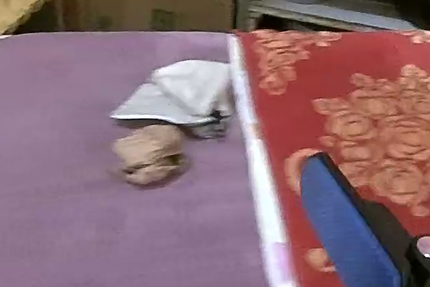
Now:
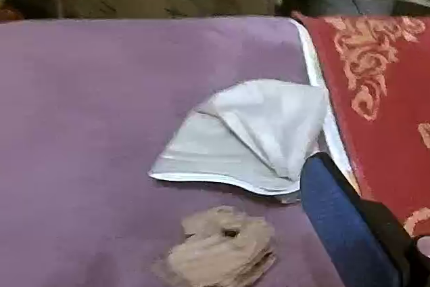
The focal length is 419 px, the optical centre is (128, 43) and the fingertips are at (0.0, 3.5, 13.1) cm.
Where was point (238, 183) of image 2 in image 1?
[164, 118]
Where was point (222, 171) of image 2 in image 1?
[155, 112]
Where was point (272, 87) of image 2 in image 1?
[195, 63]
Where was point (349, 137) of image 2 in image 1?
[254, 103]
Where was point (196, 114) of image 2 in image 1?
[143, 84]
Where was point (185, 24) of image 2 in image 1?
[147, 34]
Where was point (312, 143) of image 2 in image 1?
[220, 97]
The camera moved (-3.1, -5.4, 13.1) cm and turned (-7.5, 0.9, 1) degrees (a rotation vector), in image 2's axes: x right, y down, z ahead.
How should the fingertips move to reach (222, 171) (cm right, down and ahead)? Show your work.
In image 1: (155, 112)
Lens distortion: small
With the camera's turn undone = (155, 112) rotated by (7.5, -0.9, -1) degrees = (149, 56)
Disparity in y = 56 - 171 = -115 px
Pixels from centre = 56 - 43 = 13 px
Depth = (focal length × move down - pixels from centre × move ahead) / disparity = (419 × (-5.4) - 13 × 13.1) / (-115) = (-2262.6 - 170.3) / (-115) = -2432.9 / (-115) = 21.2 cm
Right of the camera ≈ 5.0 cm
Down from the camera ≈ 6.8 cm
Offset = (right, down, depth) - fingertips = (5.0, 6.8, 21.2) - (0.0, 3.5, 13.1) = (5.0, 3.3, 8.1) cm
Between the fingers? no
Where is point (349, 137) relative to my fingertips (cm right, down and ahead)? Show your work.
In image 1: (254, 103)
Lens distortion: too large to triangulate
Estimated depth ≈ 23.0 cm
Right of the camera ≈ 13.8 cm
Down from the camera ≈ 5.8 cm
Offset = (right, down, depth) - fingertips = (13.8, 5.8, 23.0) - (0.0, 3.5, 13.1) = (13.8, 2.3, 9.9) cm
Between the fingers? no
